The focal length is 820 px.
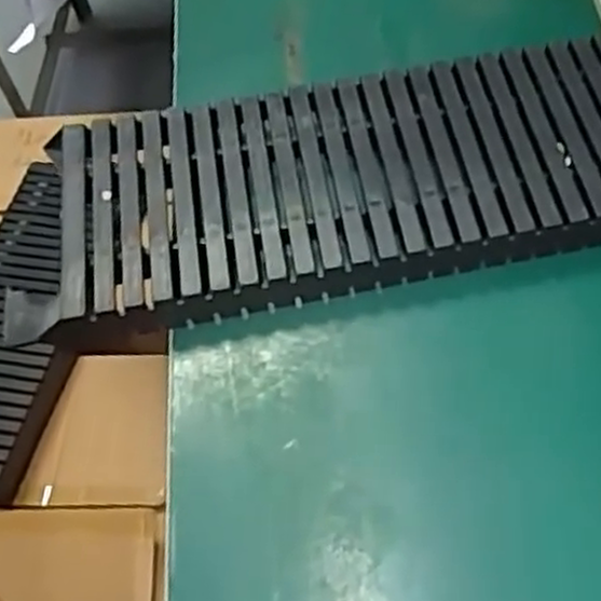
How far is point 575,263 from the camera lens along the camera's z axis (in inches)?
18.20

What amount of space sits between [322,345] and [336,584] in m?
0.12

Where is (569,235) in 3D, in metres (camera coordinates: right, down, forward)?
(0.151, -0.036, 0.451)

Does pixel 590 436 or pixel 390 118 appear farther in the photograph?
pixel 390 118

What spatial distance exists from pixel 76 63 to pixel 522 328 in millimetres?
1330

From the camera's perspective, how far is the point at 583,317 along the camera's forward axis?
44.5 cm

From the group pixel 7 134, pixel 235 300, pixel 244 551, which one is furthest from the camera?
pixel 7 134

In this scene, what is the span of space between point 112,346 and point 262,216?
0.61 meters

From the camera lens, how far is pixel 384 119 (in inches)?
19.30

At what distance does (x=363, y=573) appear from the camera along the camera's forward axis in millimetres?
397

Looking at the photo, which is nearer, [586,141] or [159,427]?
[586,141]

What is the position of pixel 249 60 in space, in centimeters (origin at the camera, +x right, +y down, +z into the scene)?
(-3.6, -17.1, 58.0)

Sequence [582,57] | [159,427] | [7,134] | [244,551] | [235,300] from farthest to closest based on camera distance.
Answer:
[7,134] → [159,427] → [582,57] → [235,300] → [244,551]

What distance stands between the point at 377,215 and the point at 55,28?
133.7 cm

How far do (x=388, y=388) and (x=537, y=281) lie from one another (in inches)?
4.18

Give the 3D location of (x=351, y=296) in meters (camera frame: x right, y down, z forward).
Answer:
(0.029, -0.003, 0.468)

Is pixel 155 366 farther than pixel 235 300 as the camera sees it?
Yes

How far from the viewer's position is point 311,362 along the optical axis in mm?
451

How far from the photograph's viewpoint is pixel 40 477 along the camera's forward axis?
0.96 metres

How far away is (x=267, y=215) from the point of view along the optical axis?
45.4cm

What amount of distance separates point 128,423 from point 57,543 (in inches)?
5.83

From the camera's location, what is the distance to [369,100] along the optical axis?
498 millimetres

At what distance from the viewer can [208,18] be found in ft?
1.97
